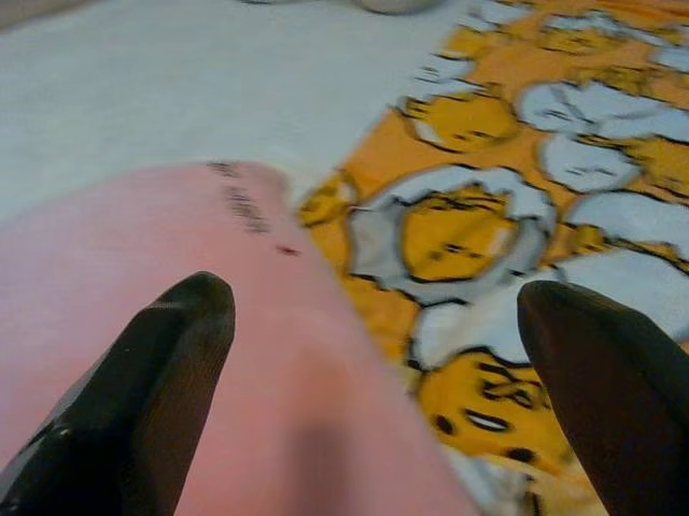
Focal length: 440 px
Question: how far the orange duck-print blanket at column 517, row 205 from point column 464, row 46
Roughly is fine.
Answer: About 40 centimetres, straight-line.

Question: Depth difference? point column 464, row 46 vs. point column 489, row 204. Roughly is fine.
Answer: That's about 27 centimetres.

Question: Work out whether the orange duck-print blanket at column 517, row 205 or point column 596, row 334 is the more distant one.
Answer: Farther: the orange duck-print blanket at column 517, row 205

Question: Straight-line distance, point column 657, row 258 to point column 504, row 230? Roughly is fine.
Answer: Best guess: 13 centimetres.

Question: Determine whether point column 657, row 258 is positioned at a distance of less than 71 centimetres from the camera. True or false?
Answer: true

